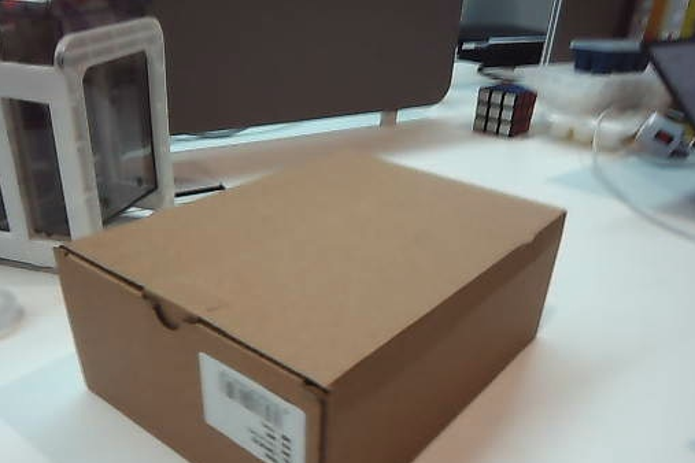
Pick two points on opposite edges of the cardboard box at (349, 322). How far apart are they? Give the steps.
Physical span ≈ 18.6 cm
Opposite edges: (220, 194), (448, 420)
Span in pixels = sqrt((448 - 220)^2 + (420 - 194)^2) = 321 px
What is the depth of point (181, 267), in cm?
29.6
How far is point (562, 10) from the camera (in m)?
0.936
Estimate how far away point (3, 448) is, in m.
0.313
